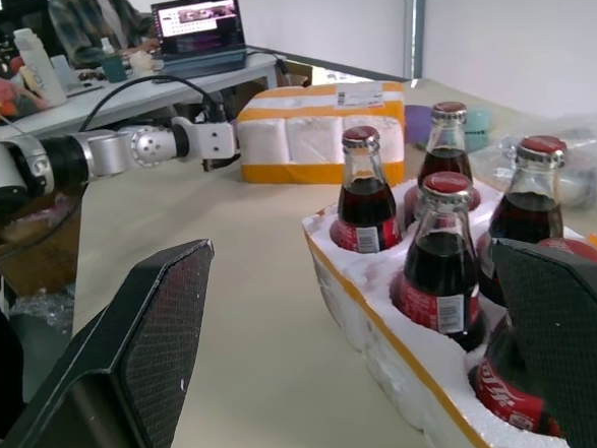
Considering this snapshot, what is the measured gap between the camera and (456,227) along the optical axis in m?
0.234

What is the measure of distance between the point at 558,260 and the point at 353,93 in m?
0.568

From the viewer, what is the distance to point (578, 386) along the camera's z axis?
7.1 cm

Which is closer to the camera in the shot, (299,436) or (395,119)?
(299,436)

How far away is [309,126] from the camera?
1.819 ft

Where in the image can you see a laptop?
(200,27)

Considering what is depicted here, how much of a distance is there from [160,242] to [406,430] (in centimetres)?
40.3

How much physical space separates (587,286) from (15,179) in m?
0.469

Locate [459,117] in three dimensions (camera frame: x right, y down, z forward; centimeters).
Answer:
(13.3, -8.8, 33.3)

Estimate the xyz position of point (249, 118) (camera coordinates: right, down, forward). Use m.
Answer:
(-0.072, -0.155, 0.589)

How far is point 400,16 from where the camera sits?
992 mm

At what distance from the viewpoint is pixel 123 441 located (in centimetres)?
6.1

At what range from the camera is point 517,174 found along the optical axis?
264 millimetres

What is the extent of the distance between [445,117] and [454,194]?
5.36 inches

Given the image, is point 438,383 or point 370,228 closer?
point 438,383

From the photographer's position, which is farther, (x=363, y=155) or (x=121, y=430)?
(x=363, y=155)

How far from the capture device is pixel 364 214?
307 mm

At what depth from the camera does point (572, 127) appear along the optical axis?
526 mm
